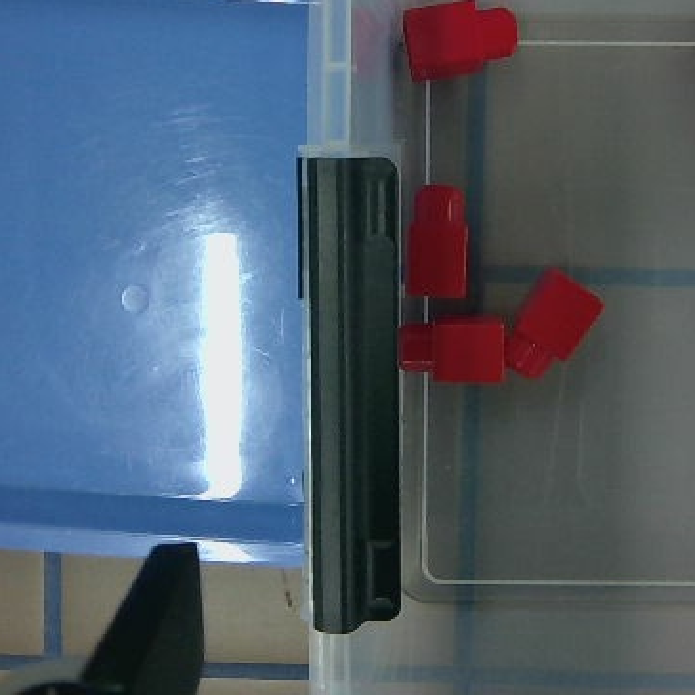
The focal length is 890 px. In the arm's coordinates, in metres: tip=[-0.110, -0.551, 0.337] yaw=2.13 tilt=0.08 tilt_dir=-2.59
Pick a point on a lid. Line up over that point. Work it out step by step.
Lid: at (92, 113)
Going straight down, the gripper lands at: (425, 331)
Error right in the picture: about -0.177 m
Error up in the picture: about 0.118 m
Picture right, in the arm's axes = (cos(yaw), sin(yaw)) = (cos(2.13), sin(2.13)) = (-0.531, 0.848)
Picture up, in the arm's axes = (-sin(yaw), cos(yaw)) = (-0.848, -0.531)
Move = error right * picture right + error up * picture up = -0.177 * (-0.531, 0.848) + 0.118 * (-0.848, -0.531) = (-0.006, -0.213) m
Target = tip + move = (-0.110, -0.551) + (-0.006, -0.213) = (-0.116, -0.764) m
Distance to move = sqrt((-0.006)^2 + (-0.213)^2) = 0.213 m
Lined up before moving (within 0.02 m)? 0.213 >= 0.02, so no
